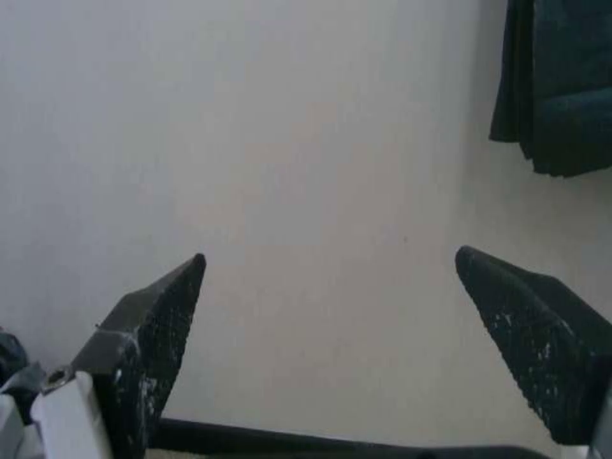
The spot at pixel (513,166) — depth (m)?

Close to 0.39 meters.

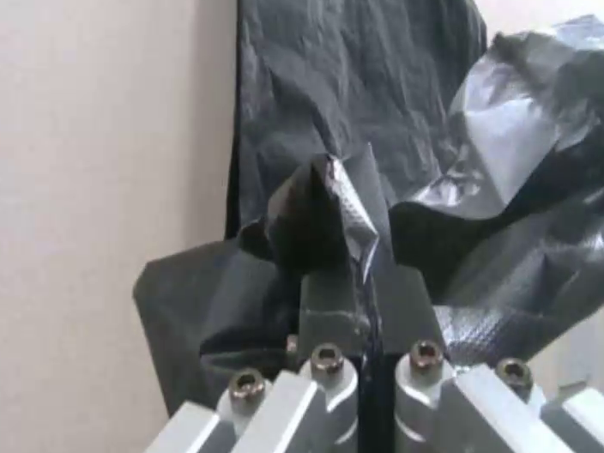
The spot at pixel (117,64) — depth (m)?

Close to 0.32 meters.

